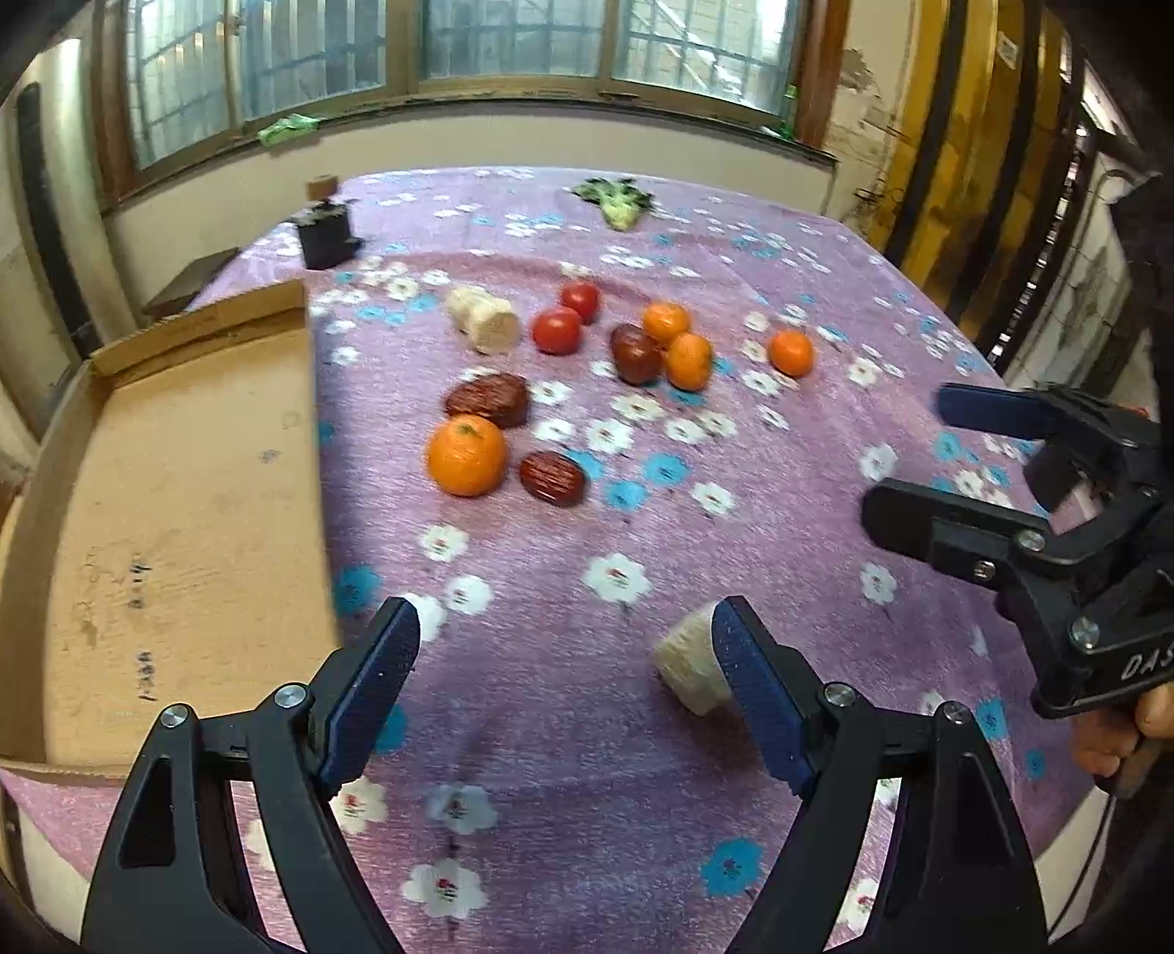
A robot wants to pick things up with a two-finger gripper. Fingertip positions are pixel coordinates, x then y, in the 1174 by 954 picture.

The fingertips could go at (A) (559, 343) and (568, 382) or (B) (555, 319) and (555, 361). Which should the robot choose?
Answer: B

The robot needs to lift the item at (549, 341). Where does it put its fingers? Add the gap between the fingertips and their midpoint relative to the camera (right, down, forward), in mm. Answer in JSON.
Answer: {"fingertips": [[525, 324], [591, 354]], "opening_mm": 51, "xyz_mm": [-5, -89, 271]}

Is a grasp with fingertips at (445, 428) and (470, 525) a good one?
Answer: Yes

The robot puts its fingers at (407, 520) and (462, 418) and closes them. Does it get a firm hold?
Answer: No

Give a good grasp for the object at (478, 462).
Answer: [[409, 504], [525, 440]]

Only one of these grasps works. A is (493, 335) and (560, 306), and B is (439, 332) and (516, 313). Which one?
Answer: B

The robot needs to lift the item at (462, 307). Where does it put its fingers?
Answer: [[444, 306], [518, 345]]

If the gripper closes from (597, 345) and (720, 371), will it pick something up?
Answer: Yes

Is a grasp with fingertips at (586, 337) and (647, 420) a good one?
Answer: No

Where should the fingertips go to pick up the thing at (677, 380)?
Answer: [[597, 347], [717, 387]]

